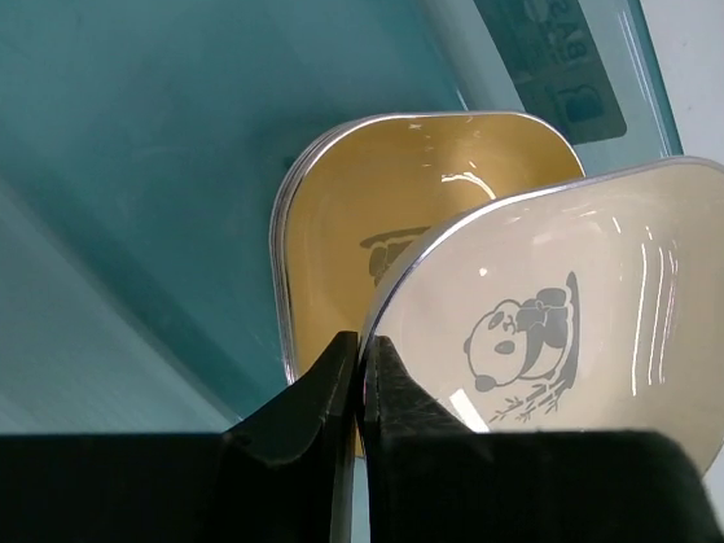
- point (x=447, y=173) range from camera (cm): 21.6
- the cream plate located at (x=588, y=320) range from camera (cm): 17.5
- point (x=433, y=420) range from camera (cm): 8.2
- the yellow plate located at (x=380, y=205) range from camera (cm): 21.4
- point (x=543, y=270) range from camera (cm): 16.0
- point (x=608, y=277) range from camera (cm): 17.1
